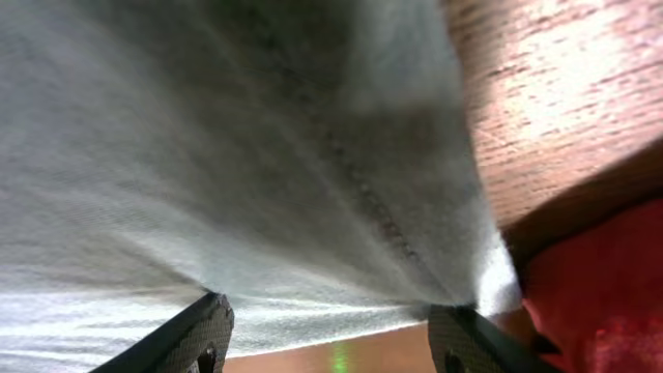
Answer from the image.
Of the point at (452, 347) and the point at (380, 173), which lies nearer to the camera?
The point at (380, 173) is closest.
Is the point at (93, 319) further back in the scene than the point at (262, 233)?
yes
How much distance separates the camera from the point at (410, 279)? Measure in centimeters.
Roughly 8.9 cm from the viewpoint.
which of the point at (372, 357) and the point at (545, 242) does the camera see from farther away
Looks like the point at (372, 357).
